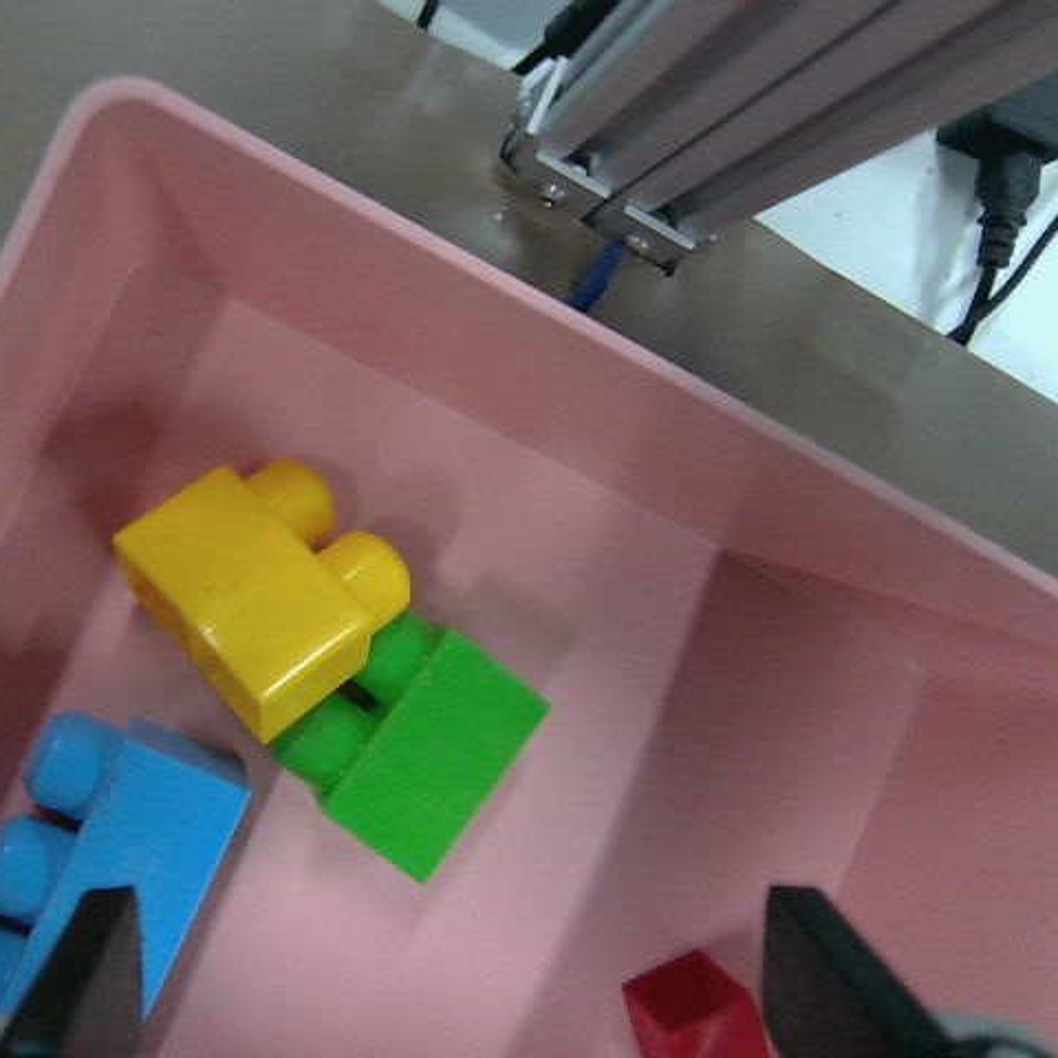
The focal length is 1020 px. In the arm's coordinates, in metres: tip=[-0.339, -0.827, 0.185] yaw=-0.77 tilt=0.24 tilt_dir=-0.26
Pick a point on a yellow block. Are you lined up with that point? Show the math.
Yellow block: pixel (278, 618)
Going straight down, the gripper lands at: (327, 735)
Offset right in the image ≈ -0.015 m
Offset up in the image ≈ 0.036 m
Image right, in the arm's axes = (cos(yaw), sin(yaw)) = (cos(-0.77), sin(-0.77)) = (0.718, -0.696)
Image up, in the arm's axes = (-sin(yaw), cos(yaw)) = (0.696, 0.718)
Move = offset right · image right + offset up · image up = -0.015 · (0.718, -0.696) + 0.036 · (0.696, 0.718) = (0.014, 0.036) m
New position = tip + move = (-0.339, -0.827) + (0.014, 0.036) = (-0.325, -0.791) m
Length of the move = √(0.014² + 0.036²) = 0.039 m
Lined up (within 0.02 m)? 0.039 ≥ 0.02, so no
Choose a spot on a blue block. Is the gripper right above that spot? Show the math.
Blue block: pixel (157, 803)
Going straight down, the gripper lands at: (327, 735)
Offset right in the image ≈ -0.048 m
Offset up in the image ≈ -0.016 m
Image right, in the arm's axes = (cos(yaw), sin(yaw)) = (cos(-0.77), sin(-0.77)) = (0.718, -0.696)
Image up, in the arm's axes = (-sin(yaw), cos(yaw)) = (0.696, 0.718)
Move = offset right · image right + offset up · image up = -0.048 · (0.718, -0.696) + (-0.016) · (0.696, 0.718) = (-0.046, 0.022) m
New position = tip + move = (-0.339, -0.827) + (-0.046, 0.022) = (-0.385, -0.805) m
Length of the move = √((-0.046)² + 0.022²) = 0.051 m
Lined up (within 0.02 m)? 0.051 ≥ 0.02, so no
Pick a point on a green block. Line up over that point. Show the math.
Green block: pixel (406, 765)
Going straight down, the gripper lands at: (327, 735)
Offset right in the image ≈ 0.022 m
Offset up in the image ≈ -0.010 m
Image right, in the arm's axes = (cos(yaw), sin(yaw)) = (cos(-0.77), sin(-0.77)) = (0.718, -0.696)
Image up, in the arm's axes = (-sin(yaw), cos(yaw)) = (0.696, 0.718)
Move = offset right · image right + offset up · image up = 0.022 · (0.718, -0.696) + (-0.010) · (0.696, 0.718) = (0.009, -0.022) m
New position = tip + move = (-0.339, -0.827) + (0.009, -0.022) = (-0.330, -0.849) m
Length of the move = √(0.009² + (-0.022)²) = 0.024 m
Lined up already (within 0.02 m)? 0.024 ≥ 0.02, so no
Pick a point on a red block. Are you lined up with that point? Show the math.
Red block: pixel (691, 1012)
Going straight down, the gripper lands at: (327, 735)
Offset right in the image ≈ 0.119 m
Offset up in the image ≈ -0.099 m
Image right, in the arm's axes = (cos(yaw), sin(yaw)) = (cos(-0.77), sin(-0.77)) = (0.718, -0.696)
Image up, in the arm's axes = (-sin(yaw), cos(yaw)) = (0.696, 0.718)
Move = offset right · image right + offset up · image up = 0.119 · (0.718, -0.696) + (-0.099) · (0.696, 0.718) = (0.017, -0.154) m
New position = tip + move = (-0.339, -0.827) + (0.017, -0.154) = (-0.322, -0.981) m
Length of the move = √(0.017² + (-0.154)²) = 0.155 m
Lined up (within 0.02 m)? 0.155 ≥ 0.02, so no
